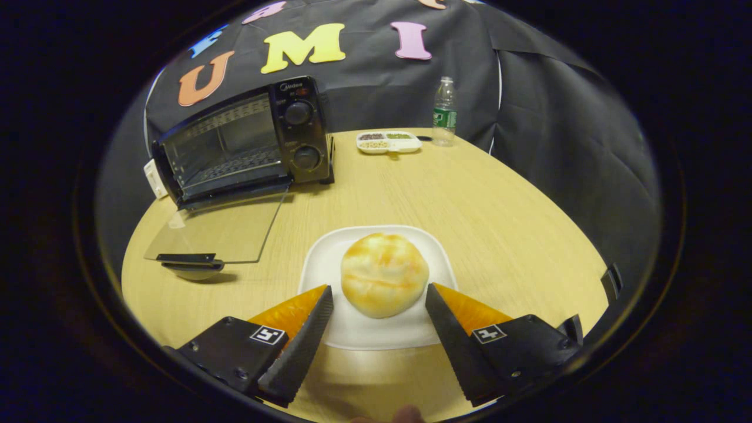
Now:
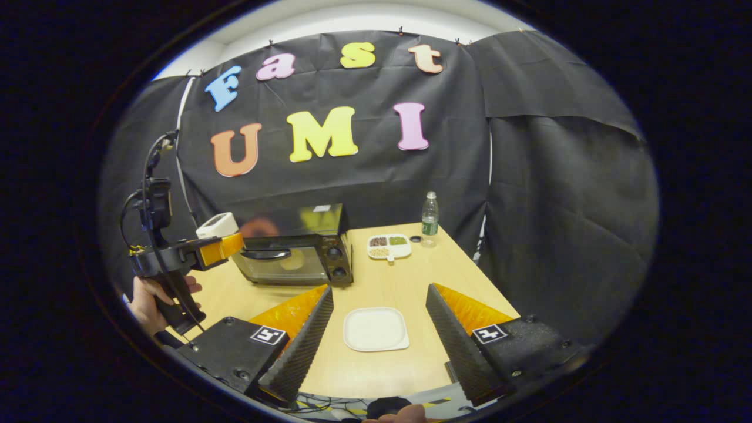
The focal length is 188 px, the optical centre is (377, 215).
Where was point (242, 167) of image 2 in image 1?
[205, 91]
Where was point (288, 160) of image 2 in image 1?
[258, 73]
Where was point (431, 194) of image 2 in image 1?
[445, 81]
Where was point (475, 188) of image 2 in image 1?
[484, 107]
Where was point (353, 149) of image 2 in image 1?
[340, 56]
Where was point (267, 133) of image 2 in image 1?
[239, 55]
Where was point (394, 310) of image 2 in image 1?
[419, 222]
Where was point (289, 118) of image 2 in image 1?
[267, 39]
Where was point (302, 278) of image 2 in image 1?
[250, 180]
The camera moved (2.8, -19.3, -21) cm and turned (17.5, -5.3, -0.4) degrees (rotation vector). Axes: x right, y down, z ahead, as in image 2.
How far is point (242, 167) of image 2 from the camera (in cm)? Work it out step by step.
In image 1: (205, 91)
Lens distortion: too large to triangulate
Depth ≈ 78.8 cm
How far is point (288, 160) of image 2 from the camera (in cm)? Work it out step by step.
In image 1: (258, 73)
Lens distortion: too large to triangulate
Depth ≈ 87.7 cm
